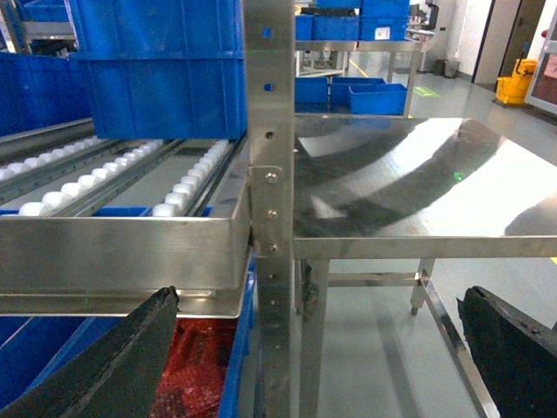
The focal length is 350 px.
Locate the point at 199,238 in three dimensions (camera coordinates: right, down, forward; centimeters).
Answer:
(-6.4, 2.4, 28.6)

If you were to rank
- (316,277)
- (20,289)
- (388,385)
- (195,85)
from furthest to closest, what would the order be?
1. (388,385)
2. (195,85)
3. (316,277)
4. (20,289)

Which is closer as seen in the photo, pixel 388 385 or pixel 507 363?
pixel 507 363

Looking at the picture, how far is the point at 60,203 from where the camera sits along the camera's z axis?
410mm

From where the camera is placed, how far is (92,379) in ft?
0.21

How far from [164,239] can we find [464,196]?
524 millimetres

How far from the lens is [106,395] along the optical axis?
0.216 ft

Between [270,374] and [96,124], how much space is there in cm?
61.0

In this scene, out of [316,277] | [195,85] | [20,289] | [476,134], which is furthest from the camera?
[476,134]

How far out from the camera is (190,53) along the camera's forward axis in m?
0.66

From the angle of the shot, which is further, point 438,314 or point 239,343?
point 438,314

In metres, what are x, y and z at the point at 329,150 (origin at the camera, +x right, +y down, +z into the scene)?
(0.114, -0.131, 0.793)

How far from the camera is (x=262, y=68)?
0.33m

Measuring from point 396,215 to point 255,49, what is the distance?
1.122 ft

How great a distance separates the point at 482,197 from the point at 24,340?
0.95 meters

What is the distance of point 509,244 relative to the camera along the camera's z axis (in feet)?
1.59

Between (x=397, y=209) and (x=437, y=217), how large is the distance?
0.06m

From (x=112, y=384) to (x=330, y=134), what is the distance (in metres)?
0.87

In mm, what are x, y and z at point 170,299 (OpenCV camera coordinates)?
(-29, 24, 93)

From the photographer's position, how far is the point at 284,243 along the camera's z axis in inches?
17.46

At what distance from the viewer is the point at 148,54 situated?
66.8 cm

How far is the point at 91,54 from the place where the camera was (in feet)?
2.20

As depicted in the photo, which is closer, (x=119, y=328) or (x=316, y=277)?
(x=119, y=328)
